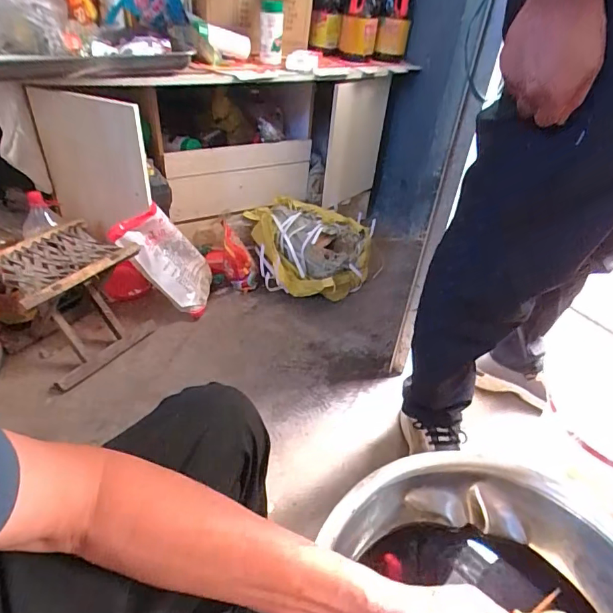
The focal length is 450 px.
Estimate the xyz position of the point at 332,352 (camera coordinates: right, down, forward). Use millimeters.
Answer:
(68, 120, 1180)

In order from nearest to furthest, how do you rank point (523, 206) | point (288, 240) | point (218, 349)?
point (523, 206) → point (218, 349) → point (288, 240)

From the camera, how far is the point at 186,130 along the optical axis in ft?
4.642

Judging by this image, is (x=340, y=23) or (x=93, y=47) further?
(x=340, y=23)

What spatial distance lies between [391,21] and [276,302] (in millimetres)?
875

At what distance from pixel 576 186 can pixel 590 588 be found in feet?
1.537

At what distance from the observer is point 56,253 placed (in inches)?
38.97

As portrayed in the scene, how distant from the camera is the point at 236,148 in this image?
4.241 feet

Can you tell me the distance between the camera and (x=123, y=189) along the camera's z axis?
112.3 cm

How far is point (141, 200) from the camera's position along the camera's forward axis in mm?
1139

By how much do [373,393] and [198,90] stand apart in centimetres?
92.9

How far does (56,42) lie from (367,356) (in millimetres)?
991

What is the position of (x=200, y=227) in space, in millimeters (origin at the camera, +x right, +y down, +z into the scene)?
(-318, -238, 1365)

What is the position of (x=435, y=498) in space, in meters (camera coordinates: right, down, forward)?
(0.159, 0.236, 0.560)

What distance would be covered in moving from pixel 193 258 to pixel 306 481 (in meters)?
0.649

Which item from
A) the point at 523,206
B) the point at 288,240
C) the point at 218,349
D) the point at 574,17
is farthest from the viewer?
the point at 288,240

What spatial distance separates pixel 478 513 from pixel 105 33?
51.20 inches

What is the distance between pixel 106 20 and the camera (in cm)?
121.6

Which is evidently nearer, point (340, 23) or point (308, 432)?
point (308, 432)

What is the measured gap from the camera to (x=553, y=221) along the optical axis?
61.0 centimetres

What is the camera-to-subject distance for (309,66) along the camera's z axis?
3.919 ft

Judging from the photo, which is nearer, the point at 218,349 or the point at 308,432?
the point at 308,432

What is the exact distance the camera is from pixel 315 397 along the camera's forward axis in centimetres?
106.4
